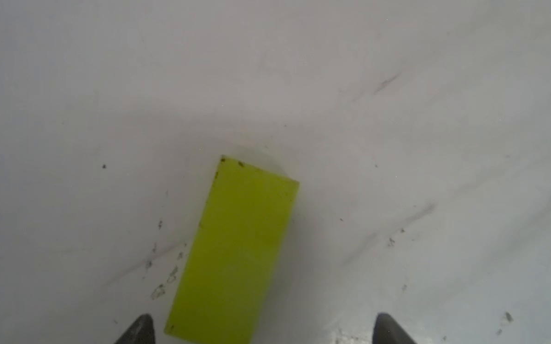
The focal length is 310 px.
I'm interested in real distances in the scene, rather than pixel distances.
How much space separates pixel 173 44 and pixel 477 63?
0.413ft

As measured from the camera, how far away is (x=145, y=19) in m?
0.117

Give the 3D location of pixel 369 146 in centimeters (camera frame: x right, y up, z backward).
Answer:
(3.8, 1.0, -12.7)

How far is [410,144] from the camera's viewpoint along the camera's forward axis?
0.423 ft

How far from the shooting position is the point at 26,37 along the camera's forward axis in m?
0.112

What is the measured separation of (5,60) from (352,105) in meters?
0.134

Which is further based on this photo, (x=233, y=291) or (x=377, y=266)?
(x=377, y=266)

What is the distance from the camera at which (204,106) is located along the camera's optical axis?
12.0 centimetres

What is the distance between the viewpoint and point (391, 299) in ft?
0.426

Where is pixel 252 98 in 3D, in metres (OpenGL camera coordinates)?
(-0.009, 0.027, -0.122)

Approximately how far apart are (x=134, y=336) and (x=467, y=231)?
12.8cm

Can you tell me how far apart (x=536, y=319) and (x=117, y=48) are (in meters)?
0.200

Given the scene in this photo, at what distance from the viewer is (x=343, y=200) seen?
127mm

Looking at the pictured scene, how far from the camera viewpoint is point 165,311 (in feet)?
0.394

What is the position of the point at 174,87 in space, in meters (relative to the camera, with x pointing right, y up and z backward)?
(-0.039, 0.031, -0.118)

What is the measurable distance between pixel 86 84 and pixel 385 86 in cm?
11.8

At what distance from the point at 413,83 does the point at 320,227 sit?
0.222ft

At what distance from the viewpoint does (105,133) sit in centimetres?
11.6

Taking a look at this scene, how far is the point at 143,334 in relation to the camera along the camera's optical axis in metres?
0.087
